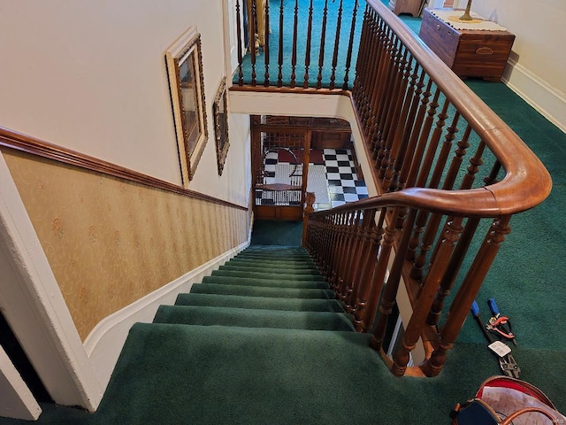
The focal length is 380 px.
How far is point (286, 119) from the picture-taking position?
21.8 feet

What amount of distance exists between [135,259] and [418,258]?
1217mm

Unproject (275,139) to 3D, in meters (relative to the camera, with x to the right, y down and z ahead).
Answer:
(-0.16, -1.58, 8.15)

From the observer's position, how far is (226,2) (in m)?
3.82

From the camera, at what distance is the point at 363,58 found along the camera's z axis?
338 centimetres

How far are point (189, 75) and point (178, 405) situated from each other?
2.01m

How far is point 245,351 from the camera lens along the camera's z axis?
55.3 inches

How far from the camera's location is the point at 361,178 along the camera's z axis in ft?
29.0

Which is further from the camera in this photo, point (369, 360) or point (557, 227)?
point (557, 227)

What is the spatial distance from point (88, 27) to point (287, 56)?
378 centimetres

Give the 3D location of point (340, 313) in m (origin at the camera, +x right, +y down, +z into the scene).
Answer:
(0.27, 0.49, 1.81)

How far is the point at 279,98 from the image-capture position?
412 centimetres

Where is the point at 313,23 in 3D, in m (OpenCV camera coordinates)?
(0.48, -2.95, 5.89)

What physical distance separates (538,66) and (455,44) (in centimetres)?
76

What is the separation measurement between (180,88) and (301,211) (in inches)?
224

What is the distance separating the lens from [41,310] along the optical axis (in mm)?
963

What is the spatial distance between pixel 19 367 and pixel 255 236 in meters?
6.34

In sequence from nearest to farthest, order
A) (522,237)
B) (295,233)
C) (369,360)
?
(369,360), (522,237), (295,233)

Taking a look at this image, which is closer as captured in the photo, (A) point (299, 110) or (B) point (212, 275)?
(B) point (212, 275)

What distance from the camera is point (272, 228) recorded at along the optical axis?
7758 mm

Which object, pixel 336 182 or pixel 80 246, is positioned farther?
pixel 336 182

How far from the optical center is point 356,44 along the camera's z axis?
509 cm

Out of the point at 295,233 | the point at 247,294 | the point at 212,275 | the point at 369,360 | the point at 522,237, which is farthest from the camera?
the point at 295,233
